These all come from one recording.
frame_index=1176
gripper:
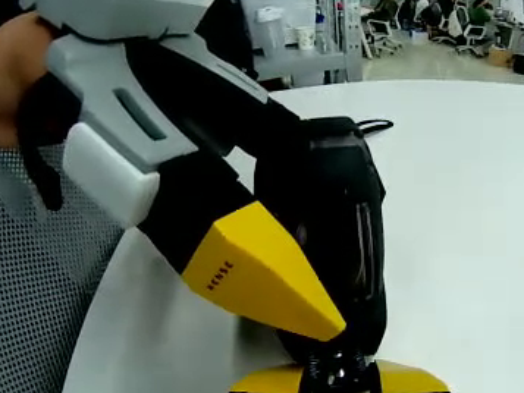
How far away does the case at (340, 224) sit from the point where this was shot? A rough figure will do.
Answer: 10 cm
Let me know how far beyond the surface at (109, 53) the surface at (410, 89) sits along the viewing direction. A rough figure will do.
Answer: 29 cm
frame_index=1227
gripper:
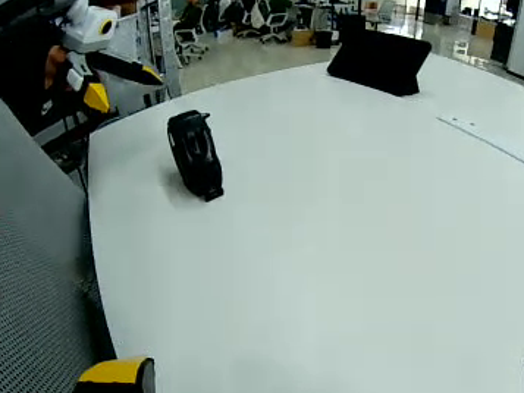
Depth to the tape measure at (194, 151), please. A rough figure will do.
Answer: 35 cm
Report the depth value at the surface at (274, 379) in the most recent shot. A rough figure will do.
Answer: 19 cm
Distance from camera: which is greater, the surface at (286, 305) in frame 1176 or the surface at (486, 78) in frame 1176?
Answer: The surface at (486, 78) in frame 1176
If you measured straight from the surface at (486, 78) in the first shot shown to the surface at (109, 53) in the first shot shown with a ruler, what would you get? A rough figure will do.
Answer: 364 cm
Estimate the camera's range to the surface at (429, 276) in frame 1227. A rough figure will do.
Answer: 24 cm
